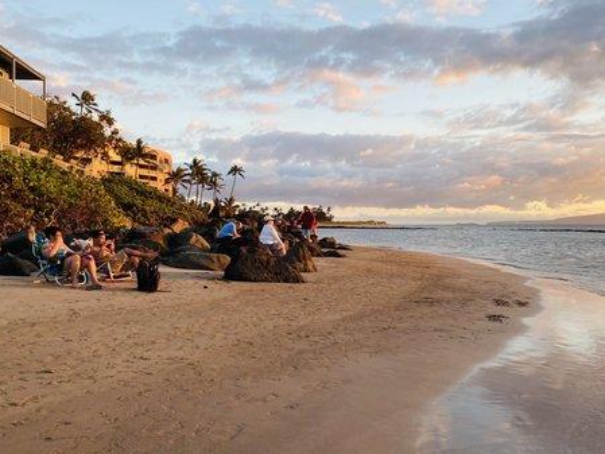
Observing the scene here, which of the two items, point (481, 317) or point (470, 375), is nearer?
point (470, 375)

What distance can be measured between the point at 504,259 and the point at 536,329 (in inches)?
1074

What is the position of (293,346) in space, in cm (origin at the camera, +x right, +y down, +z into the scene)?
(-12, 161, 785)

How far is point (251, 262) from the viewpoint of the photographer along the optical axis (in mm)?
15345

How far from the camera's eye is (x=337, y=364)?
7.03 metres

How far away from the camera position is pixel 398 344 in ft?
27.6

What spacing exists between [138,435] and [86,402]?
96cm

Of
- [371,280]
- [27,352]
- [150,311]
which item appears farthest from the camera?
[371,280]

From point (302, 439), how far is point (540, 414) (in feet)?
8.12

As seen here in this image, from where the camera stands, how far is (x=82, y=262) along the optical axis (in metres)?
12.7

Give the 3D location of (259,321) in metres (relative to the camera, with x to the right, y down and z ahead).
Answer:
(-0.70, 1.54, 9.59)

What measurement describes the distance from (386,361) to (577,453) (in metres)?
3.02

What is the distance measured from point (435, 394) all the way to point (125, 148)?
2816 inches

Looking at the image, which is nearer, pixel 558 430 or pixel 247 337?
pixel 558 430

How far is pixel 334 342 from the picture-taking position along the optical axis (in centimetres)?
826

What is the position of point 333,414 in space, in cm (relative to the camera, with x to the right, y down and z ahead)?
(28, 167, 521)

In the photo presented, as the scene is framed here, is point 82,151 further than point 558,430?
Yes

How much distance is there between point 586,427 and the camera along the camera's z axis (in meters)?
5.16

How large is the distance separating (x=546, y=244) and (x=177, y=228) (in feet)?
166

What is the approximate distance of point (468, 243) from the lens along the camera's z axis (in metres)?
70.0

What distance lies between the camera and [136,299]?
11220mm

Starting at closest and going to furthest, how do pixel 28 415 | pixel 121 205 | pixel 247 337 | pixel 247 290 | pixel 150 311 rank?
pixel 28 415, pixel 247 337, pixel 150 311, pixel 247 290, pixel 121 205

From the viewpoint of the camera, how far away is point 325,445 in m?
4.49
